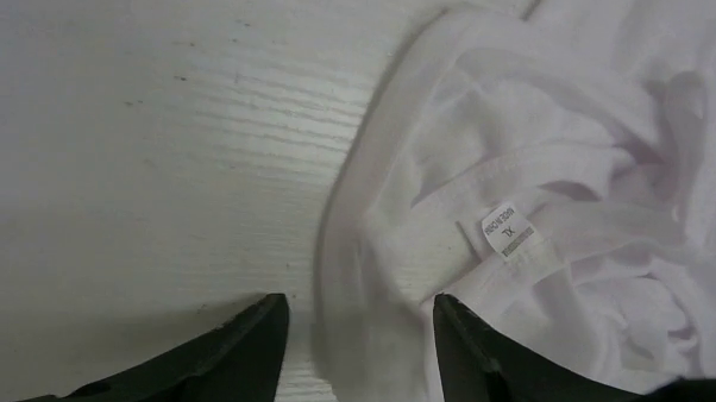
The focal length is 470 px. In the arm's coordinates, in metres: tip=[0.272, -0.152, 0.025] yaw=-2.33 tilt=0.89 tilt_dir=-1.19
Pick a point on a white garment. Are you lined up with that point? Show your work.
White garment: at (603, 115)
Where the gripper would land, going straight down: (339, 298)
Offset right in the image ≈ 0.127 m
Offset up in the image ≈ 0.072 m
Image right, in the arm's axes = (cos(yaw), sin(yaw)) = (cos(-2.33), sin(-2.33)) = (-0.688, -0.725)
Image up, in the arm's axes = (-sin(yaw), cos(yaw)) = (0.725, -0.688)
Move = offset right × image right + offset up × image up = 0.127 × (-0.688, -0.725) + 0.072 × (0.725, -0.688) = (-0.035, -0.142) m
Target = tip + move = (0.272, -0.152) + (-0.035, -0.142) = (0.237, -0.294) m
Length of the move = √((-0.035)² + (-0.142)²) = 0.146 m
Lined up (within 0.02 m)? 0.146 ≥ 0.02, so no
